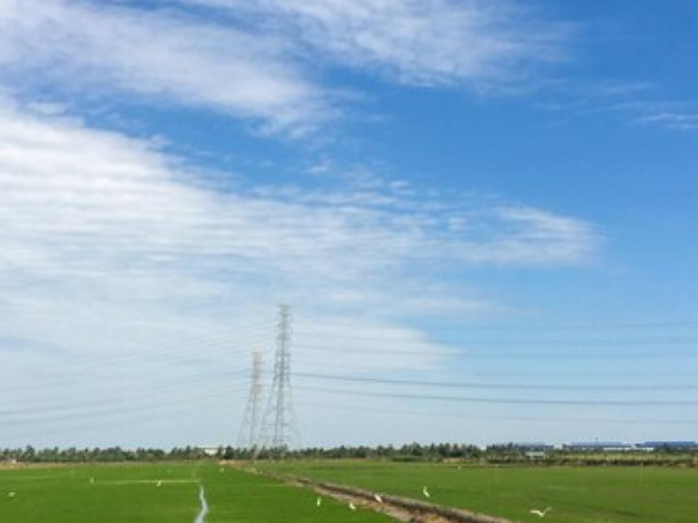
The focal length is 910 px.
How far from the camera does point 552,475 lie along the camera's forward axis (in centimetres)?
7856

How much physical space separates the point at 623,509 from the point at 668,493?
11761 millimetres

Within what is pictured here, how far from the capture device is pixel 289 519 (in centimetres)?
3853

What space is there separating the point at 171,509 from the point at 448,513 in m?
13.7

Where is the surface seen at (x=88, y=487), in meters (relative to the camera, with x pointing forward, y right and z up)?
(69.75, -19.69, -17.13)

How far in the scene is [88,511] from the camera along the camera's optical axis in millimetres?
43647

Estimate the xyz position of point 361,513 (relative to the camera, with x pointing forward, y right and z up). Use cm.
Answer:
(4318, 59, -1189)

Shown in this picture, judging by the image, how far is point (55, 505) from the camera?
158 feet

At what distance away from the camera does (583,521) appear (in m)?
34.4

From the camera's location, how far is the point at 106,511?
43.5 metres

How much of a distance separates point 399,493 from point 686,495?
55.4 ft

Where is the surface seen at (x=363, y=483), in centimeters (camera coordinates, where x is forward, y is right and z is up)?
(7088, 112, -1718)

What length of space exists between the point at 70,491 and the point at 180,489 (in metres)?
7.41

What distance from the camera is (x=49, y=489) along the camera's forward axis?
66.1 m

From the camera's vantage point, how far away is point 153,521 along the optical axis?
38.0 meters

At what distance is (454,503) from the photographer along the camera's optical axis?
4580 cm

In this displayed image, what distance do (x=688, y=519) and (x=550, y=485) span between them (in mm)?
27643
